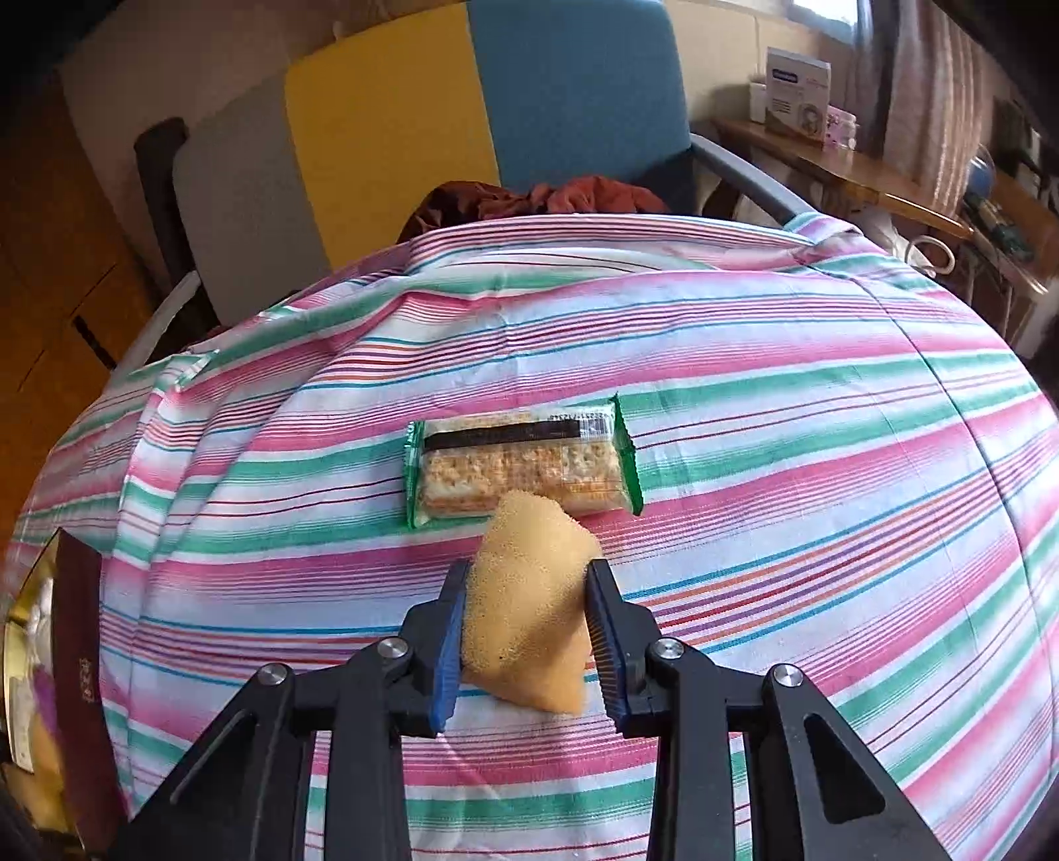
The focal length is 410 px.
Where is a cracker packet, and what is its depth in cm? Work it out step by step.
Location: (523, 464)
Endpoints: (403, 472), (635, 455)
Apparent size = sqrt((635 - 403)^2 + (472 - 455)^2) = 233 px
True size: about 10.8 cm
Distance from the camera = focal length * true size / apparent size = 410 * 10.8 / 233 = 19.0 cm
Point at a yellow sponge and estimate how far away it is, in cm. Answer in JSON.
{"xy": [530, 610], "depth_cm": 10.9}
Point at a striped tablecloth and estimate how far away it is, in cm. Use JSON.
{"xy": [795, 411], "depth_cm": 19.3}
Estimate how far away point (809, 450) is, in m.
0.18
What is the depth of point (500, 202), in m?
0.41
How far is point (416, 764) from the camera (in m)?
0.13
